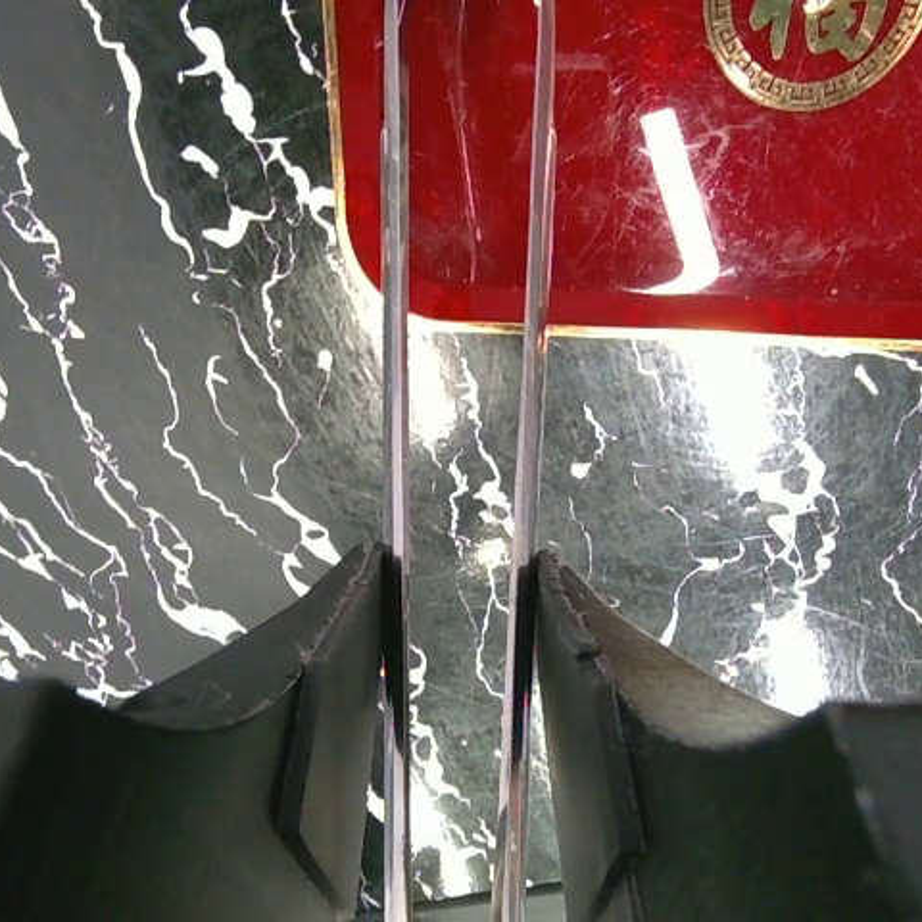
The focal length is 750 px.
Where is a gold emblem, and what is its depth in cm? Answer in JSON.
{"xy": [838, 43], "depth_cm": 18.7}
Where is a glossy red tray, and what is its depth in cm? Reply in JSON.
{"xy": [790, 168], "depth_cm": 20.1}
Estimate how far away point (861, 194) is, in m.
0.202
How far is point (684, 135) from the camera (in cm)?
20.0
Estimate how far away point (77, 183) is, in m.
0.224
